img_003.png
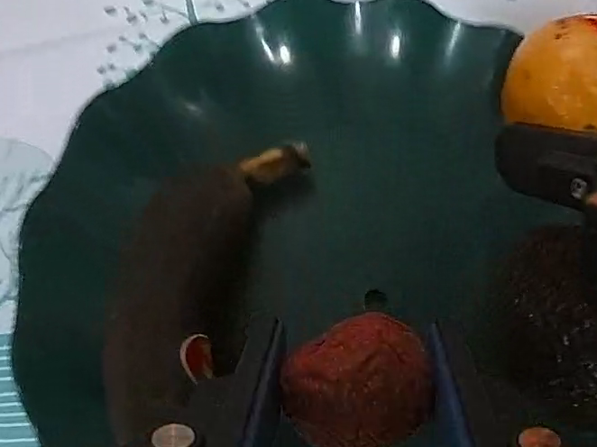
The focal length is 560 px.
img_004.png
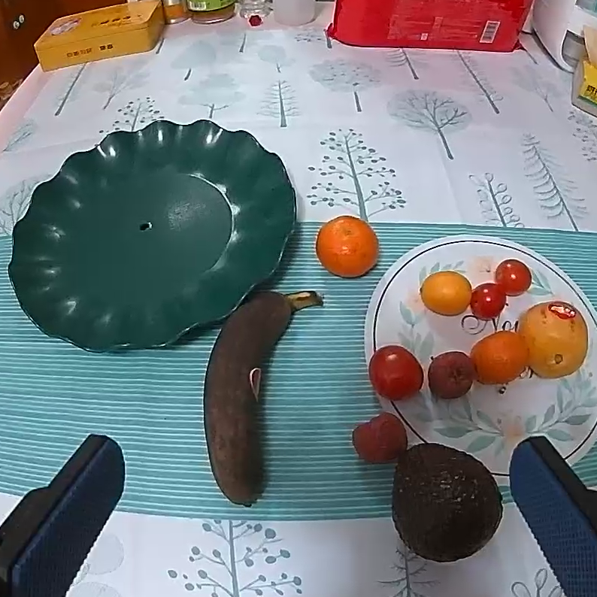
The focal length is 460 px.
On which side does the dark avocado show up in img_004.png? right
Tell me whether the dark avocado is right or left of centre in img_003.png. right
